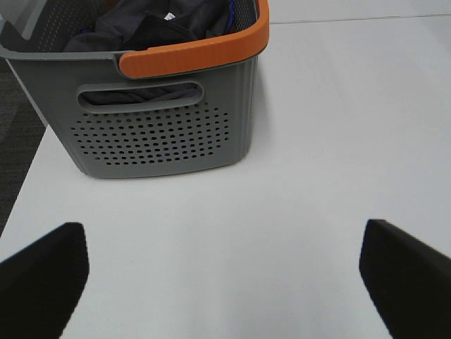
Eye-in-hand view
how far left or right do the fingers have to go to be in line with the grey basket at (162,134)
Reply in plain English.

6.4 cm left, more or less.

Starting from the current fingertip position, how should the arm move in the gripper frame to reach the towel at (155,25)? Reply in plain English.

9.1 cm left, 6.7 cm up and 42.8 cm forward in the gripper frame.

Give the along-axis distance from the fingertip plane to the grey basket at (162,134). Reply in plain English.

26.5 cm ahead.

